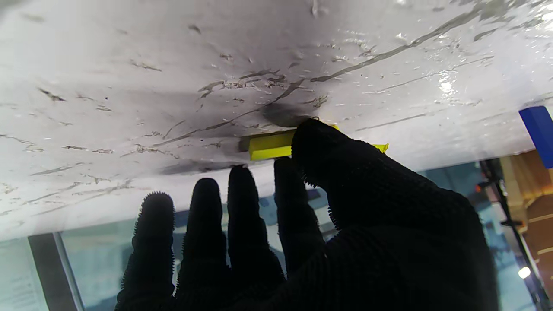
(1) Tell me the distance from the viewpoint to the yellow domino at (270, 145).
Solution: Somewhere near 0.091 metres.
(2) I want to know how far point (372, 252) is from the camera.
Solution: Looks like 0.046 metres.
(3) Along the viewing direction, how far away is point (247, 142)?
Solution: Approximately 0.096 metres.
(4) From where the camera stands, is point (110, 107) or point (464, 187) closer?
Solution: Point (110, 107) is in front.
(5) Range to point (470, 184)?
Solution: About 0.847 metres from the camera.
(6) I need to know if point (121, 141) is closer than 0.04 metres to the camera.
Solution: no
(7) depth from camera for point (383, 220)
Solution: Point (383, 220) sits about 0.054 metres away.
